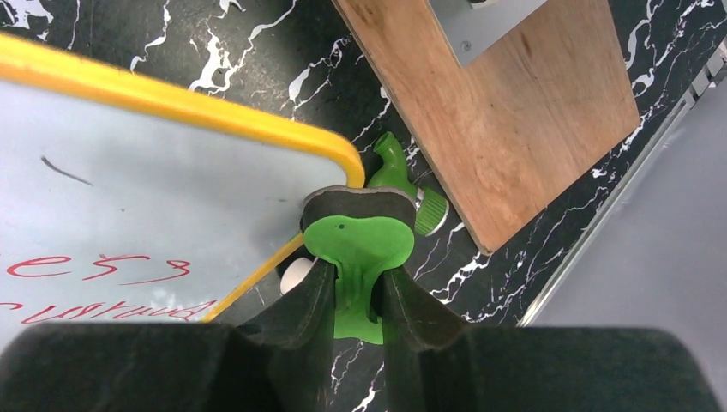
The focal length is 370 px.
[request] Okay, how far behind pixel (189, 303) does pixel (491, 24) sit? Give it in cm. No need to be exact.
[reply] 11cm
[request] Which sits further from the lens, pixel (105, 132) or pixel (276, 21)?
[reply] pixel (276, 21)
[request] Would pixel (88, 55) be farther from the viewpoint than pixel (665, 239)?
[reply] no
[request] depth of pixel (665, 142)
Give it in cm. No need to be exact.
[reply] 45cm
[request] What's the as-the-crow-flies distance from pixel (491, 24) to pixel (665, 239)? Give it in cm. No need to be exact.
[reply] 31cm
